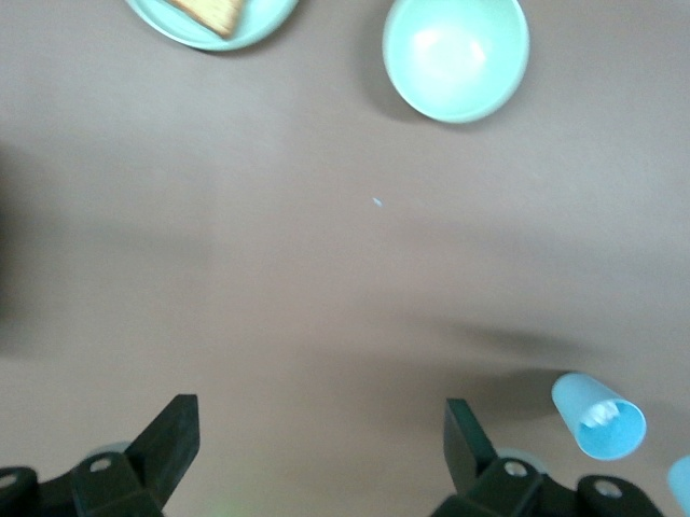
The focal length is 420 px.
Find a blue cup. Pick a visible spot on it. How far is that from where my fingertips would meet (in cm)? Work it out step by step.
Where the fingertips would meet: pixel (322, 420), depth ≈ 16.4 cm
Blue cup: pixel (607, 424), depth ≈ 49.4 cm
Forward = object depth - fingertip depth = 49.4 - 16.4 = 33.0 cm
Right of the fingertips ≈ 32.0 cm
Down from the fingertips ≈ 13.1 cm
Total distance = √(forward² + right² + down²) = √(33.0² + 32.0² + 13.1²) = 47.8 cm
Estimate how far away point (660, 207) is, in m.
0.485
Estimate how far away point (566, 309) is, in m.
0.517
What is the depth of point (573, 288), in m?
0.511
